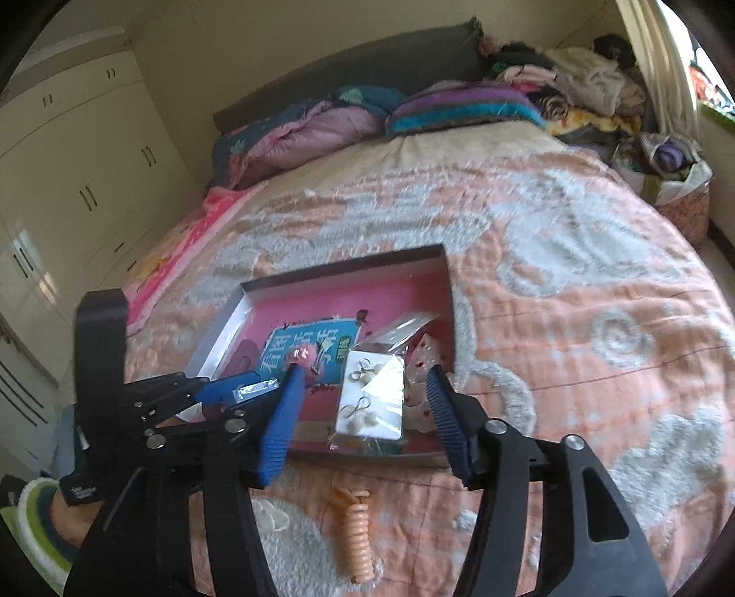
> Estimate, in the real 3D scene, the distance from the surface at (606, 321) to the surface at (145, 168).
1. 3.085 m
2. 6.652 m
1
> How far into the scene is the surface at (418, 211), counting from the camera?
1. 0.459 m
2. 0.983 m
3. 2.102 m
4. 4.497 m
1
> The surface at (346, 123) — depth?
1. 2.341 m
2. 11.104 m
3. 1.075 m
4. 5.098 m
3
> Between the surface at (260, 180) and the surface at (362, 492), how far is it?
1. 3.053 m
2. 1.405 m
2
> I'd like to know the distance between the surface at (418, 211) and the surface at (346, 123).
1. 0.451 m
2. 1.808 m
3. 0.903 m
3
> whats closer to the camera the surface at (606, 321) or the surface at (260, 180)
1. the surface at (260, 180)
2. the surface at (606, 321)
2
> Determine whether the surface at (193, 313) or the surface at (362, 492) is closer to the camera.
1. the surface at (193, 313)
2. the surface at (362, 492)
2
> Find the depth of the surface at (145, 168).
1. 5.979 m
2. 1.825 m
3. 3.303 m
2
